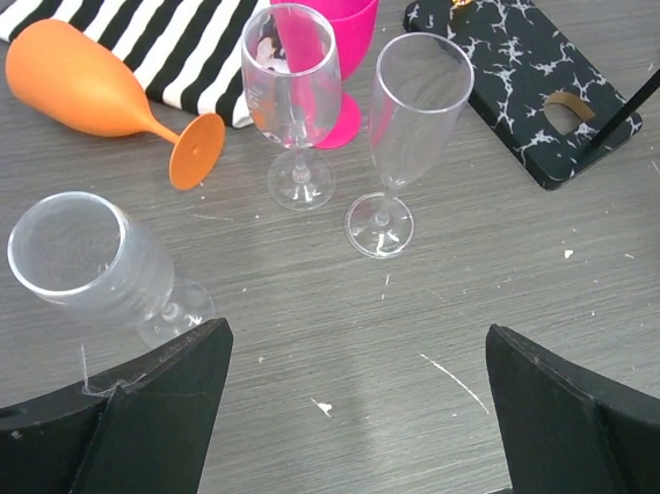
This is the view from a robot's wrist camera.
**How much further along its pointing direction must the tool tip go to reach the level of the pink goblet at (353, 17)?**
It's 0.25 m.

